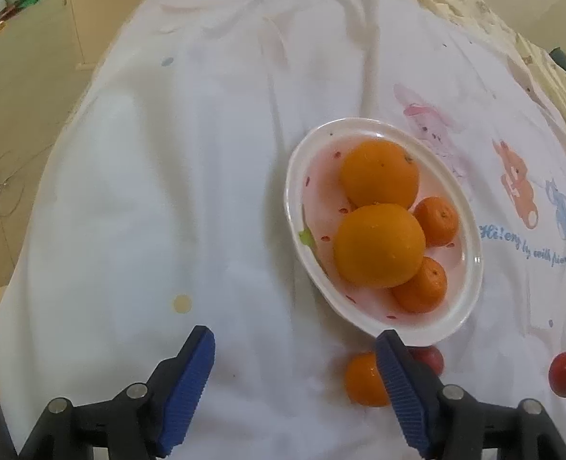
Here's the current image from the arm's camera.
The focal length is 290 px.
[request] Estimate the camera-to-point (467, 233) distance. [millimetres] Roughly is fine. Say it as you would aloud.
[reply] two hundred forty-six millimetres
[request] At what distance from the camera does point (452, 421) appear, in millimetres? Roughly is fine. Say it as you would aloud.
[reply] fifty-six millimetres
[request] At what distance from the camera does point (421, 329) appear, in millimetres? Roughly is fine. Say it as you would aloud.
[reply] one hundred ninety-one millimetres
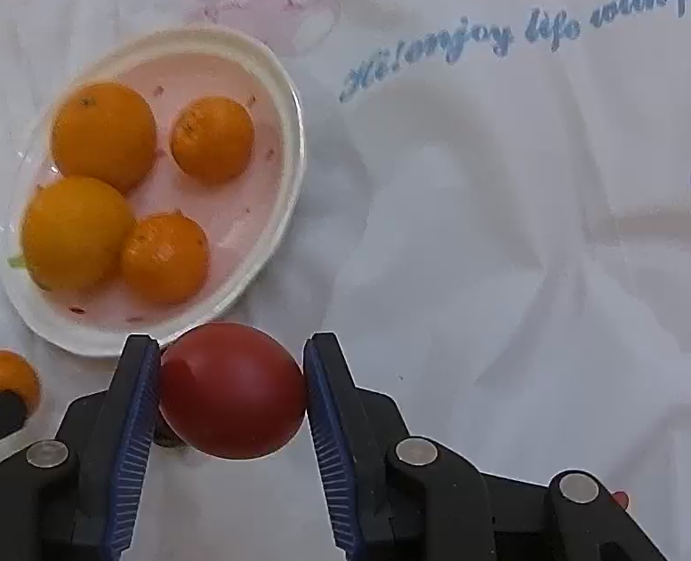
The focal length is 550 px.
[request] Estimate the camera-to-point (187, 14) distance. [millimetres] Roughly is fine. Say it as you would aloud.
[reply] three hundred thirteen millimetres
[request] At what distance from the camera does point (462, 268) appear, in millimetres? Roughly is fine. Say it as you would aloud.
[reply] two hundred twenty-four millimetres
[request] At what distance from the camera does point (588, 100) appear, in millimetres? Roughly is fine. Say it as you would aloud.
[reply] two hundred twenty-nine millimetres
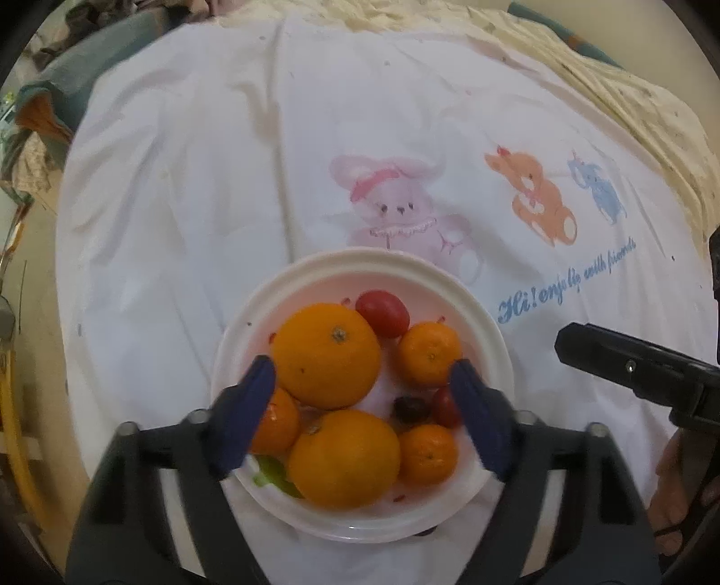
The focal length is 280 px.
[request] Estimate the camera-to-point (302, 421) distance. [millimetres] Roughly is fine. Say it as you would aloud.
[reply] one hundred forty-two millimetres
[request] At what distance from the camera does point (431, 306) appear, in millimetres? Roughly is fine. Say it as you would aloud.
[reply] one hundred ninety-seven millimetres
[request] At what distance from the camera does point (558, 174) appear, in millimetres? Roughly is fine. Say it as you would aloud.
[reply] two hundred seventy-two millimetres
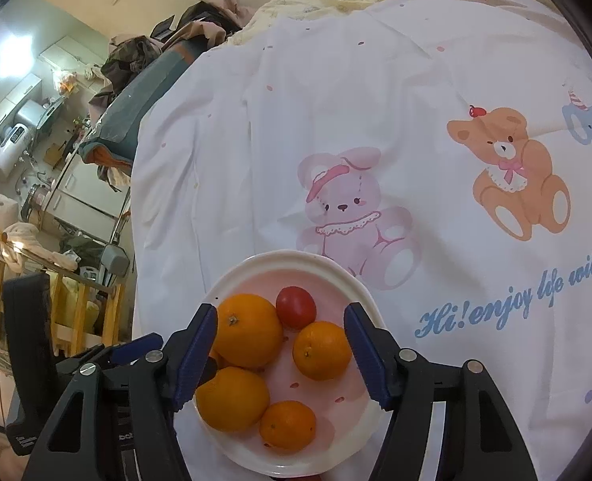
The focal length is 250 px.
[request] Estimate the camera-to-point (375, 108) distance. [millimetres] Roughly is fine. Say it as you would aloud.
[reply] two hundred thirty-four millimetres
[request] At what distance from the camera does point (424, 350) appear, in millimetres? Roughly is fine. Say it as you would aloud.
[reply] one hundred thirty-eight millimetres
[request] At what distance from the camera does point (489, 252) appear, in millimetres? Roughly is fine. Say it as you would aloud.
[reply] one hundred thirty millimetres
